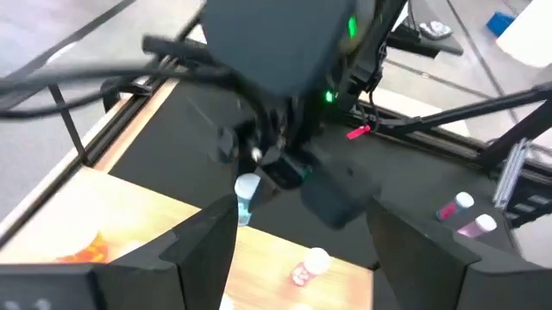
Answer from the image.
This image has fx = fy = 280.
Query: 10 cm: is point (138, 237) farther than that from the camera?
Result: yes
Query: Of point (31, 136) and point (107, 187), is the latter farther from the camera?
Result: no
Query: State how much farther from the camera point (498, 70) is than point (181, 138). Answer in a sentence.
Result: The depth gap between point (181, 138) and the farther point (498, 70) is 268.6 cm.
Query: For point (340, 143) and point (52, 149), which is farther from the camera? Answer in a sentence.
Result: In this photo, of point (340, 143) and point (52, 149), the more distant one is point (52, 149).
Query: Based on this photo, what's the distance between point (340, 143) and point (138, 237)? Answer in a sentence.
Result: The segment joining point (340, 143) and point (138, 237) has a length of 40.0 cm.
